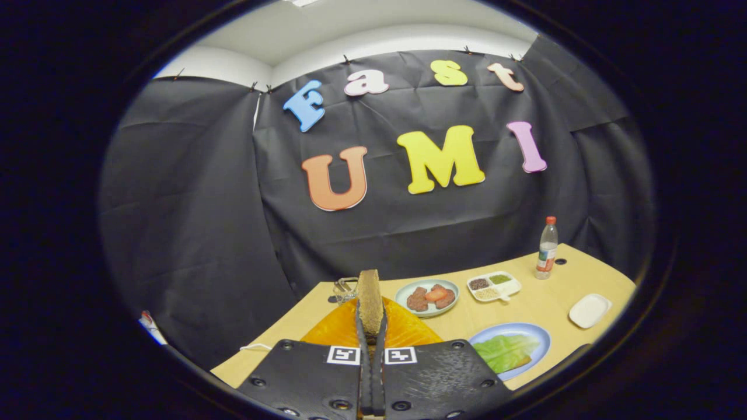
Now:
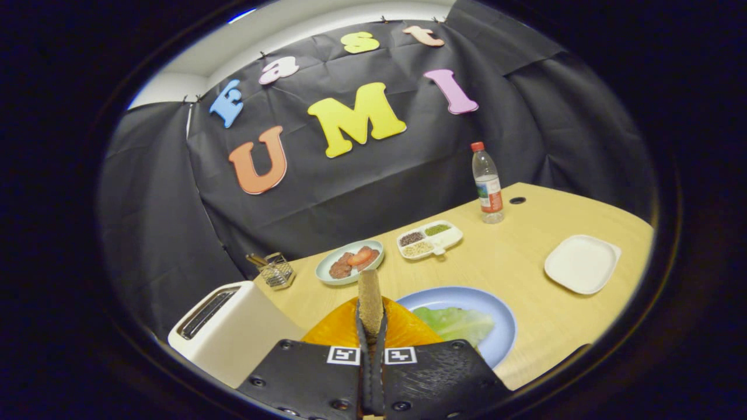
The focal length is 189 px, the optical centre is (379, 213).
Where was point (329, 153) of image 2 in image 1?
[411, 188]
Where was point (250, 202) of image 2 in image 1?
[317, 216]
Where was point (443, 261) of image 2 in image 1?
[506, 304]
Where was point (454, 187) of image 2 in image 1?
[512, 240]
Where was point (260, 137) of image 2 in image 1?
[341, 154]
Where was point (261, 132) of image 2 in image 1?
[343, 148]
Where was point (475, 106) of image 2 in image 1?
[544, 166]
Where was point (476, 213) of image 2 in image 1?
[529, 268]
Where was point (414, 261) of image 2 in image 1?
[483, 302]
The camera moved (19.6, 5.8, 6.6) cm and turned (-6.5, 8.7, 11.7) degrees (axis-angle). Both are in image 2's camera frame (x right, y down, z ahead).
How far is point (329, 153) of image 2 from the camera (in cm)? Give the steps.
Same point in image 1: (411, 188)
Lens distortion: too large to triangulate
Depth ≈ 72.1 cm
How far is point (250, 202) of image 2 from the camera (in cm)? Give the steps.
Same point in image 1: (317, 216)
Lens distortion: too large to triangulate
Depth ≈ 72.2 cm
